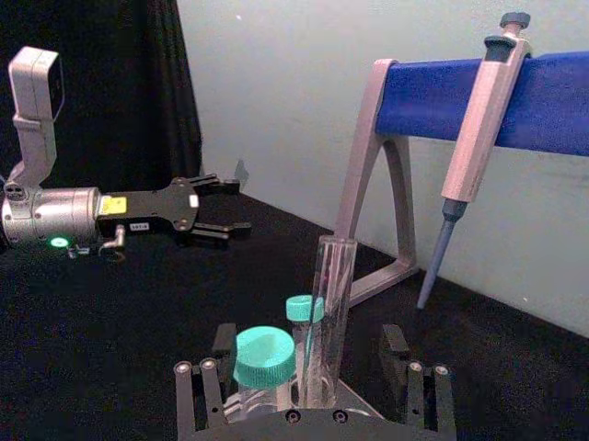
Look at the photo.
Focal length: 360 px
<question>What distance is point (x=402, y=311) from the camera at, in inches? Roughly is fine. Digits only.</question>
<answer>17</answer>
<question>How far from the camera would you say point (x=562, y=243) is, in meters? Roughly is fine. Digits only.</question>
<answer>0.37</answer>
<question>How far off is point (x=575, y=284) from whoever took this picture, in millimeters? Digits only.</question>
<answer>373</answer>
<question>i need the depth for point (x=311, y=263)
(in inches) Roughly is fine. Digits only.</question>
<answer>21</answer>
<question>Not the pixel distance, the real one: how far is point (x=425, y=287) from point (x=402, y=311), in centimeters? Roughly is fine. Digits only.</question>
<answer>12</answer>
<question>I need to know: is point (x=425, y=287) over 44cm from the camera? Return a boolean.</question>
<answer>False</answer>
